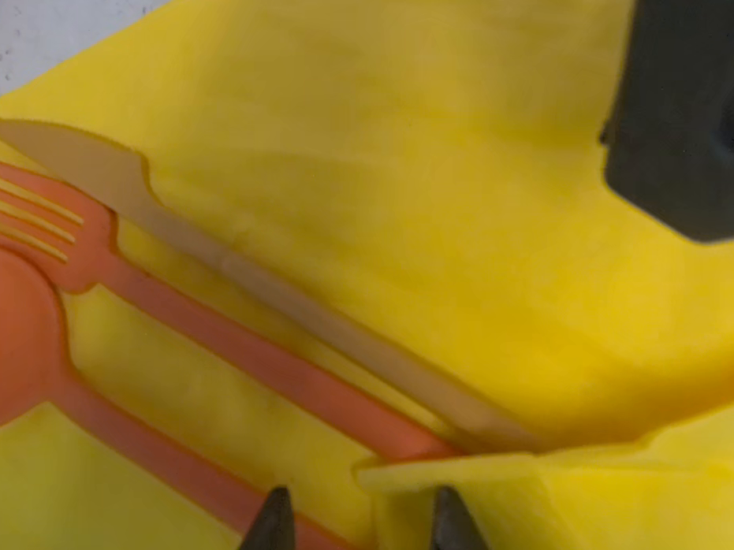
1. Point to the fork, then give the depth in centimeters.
(279, 360), 11 cm
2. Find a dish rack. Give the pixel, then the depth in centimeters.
I can't find the dish rack in this picture.
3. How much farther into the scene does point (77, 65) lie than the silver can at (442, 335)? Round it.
The camera can't see the silver can from here.
